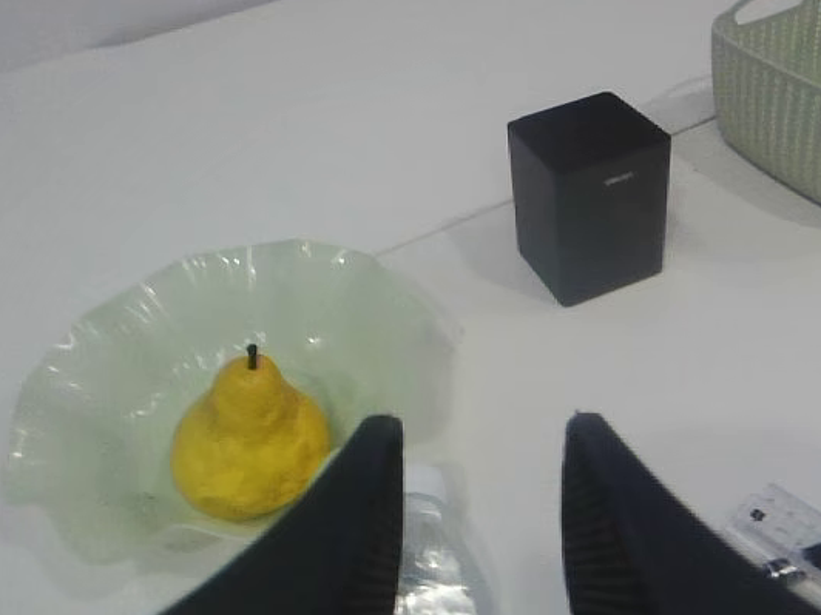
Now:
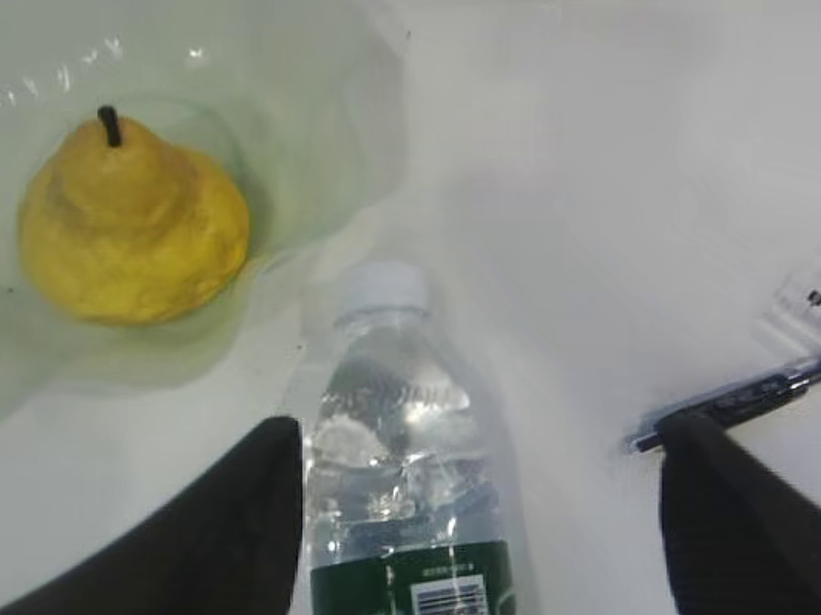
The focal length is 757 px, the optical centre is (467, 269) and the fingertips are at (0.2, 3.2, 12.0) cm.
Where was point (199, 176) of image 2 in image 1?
[299, 401]
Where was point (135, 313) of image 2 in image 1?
[235, 498]
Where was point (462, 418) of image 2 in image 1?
[465, 597]
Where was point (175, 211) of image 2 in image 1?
[279, 420]
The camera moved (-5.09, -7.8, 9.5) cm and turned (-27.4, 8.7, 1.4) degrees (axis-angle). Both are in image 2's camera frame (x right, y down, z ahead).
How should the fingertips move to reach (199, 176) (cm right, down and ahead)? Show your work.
In image 1: (299, 401)
Lens distortion: small
Without the rotation = (299, 401) rotated by (27.4, -8.7, -1.4) degrees = (162, 33)
Disparity in y = 33 - 176 = -143 px
Pixels from centre = 33 - 269 = -236 px
Depth = (focal length × move down - pixels from centre × move ahead) / disparity = (757 × (-7.8) - (-236) × 9.5) / (-143) = (-5904.6 - (-2242)) / (-143) = -3662.6 / (-143) = 25.6 cm
Right of the camera = (x - centre x) × depth / focal length = (199 - 467) × 25.6 / 757 = -9.1 cm
Down from the camera = (y - centre y) × depth / focal length = (176 - 269) × 25.6 / 757 = -3.1 cm
From the fingertips = (right, down, depth) - fingertips = (-9.1, -3.1, 25.6) - (0.2, 3.2, 12.0) = (-9.3, -6.3, 13.6) cm
Would closing now pinch that exact spot? no
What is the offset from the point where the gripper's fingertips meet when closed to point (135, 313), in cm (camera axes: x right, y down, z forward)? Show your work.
In image 1: (235, 498)
Lens distortion: small
Without the rotation = (235, 498) rotated by (27.4, -8.7, -1.4) degrees = (111, 137)
Disparity in y = 137 - 313 = -176 px
Pixels from centre = 137 - 269 = -132 px
Depth = (focal length × move down - pixels from centre × move ahead) / disparity = (757 × (-7.8) - (-132) × 9.5) / (-176) = (-5904.6 - (-1254)) / (-176) = -4650.6 / (-176) = 26.4 cm
Right of the camera = (x - centre x) × depth / focal length = (135 - 467) × 26.4 / 757 = -11.6 cm
Down from the camera = (y - centre y) × depth / focal length = (313 - 269) × 26.4 / 757 = 1.5 cm
From the fingertips = (right, down, depth) - fingertips = (-11.6, 1.5, 26.4) - (0.2, 3.2, 12.0) = (-11.8, -1.7, 14.4) cm
Would closing now pinch that exact spot? no
